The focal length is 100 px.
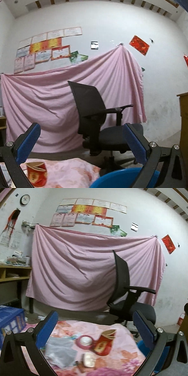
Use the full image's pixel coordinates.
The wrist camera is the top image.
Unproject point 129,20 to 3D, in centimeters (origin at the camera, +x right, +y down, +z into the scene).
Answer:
(78.4, -147.4, 149.4)

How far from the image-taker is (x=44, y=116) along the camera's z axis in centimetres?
98.9

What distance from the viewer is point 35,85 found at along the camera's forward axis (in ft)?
3.462

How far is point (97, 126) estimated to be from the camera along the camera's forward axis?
0.539 m

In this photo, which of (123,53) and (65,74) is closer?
(65,74)

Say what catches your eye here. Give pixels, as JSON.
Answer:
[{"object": "blue bin", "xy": [121, 179]}, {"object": "red cup", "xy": [36, 174]}]

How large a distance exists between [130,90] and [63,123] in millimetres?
884

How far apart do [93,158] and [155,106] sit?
109.8cm

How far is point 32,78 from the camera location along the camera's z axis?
3.413 ft

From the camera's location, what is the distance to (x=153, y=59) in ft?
4.468

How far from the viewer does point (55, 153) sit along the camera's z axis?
3.206 ft

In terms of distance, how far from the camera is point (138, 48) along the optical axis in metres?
1.363

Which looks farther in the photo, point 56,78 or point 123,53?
point 123,53

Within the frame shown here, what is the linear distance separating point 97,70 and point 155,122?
111.8cm

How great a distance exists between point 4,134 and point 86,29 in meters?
2.106

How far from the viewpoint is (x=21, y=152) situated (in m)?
0.053

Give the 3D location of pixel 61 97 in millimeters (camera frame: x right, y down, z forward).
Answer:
(-369, 45, 1062)
